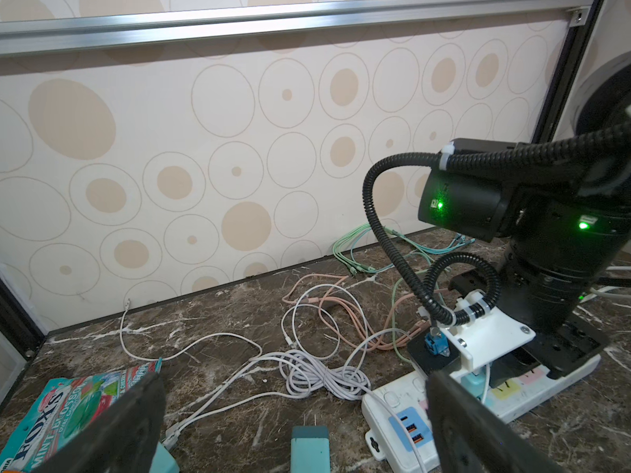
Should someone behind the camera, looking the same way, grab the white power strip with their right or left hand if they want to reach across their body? Left.
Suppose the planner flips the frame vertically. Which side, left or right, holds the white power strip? Right.
